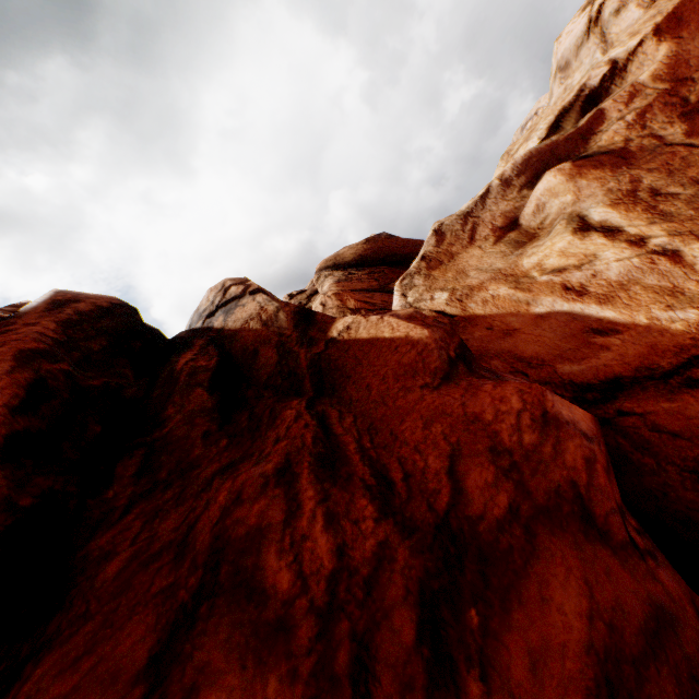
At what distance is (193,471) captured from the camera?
3.81 metres

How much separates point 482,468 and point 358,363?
2307mm

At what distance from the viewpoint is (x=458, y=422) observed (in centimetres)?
362

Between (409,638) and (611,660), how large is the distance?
1.50 m

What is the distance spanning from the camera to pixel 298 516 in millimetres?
2820

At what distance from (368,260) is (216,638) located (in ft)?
49.9

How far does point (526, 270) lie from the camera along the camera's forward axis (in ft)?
25.2

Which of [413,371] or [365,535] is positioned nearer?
[365,535]

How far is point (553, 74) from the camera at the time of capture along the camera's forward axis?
33.0 ft

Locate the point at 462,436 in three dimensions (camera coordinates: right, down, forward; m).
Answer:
(1.12, 0.86, 3.48)

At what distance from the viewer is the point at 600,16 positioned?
8.42 meters

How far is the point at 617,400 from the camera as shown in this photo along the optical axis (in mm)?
5574

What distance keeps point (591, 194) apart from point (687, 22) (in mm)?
3963

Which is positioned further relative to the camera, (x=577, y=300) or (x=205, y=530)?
(x=577, y=300)

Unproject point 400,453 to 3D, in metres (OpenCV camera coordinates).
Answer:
(0.52, 1.07, 3.58)

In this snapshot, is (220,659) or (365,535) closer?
(220,659)

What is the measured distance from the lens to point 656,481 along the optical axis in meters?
4.87

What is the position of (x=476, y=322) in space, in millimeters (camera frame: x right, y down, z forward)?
(2769, -582, 7605)

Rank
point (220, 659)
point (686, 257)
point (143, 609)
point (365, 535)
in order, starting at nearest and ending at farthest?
point (220, 659)
point (143, 609)
point (365, 535)
point (686, 257)

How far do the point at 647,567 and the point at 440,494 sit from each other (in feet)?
6.46

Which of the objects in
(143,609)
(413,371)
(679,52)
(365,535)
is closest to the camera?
(143,609)

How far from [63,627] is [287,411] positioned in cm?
247

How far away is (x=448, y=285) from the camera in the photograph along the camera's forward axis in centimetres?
847
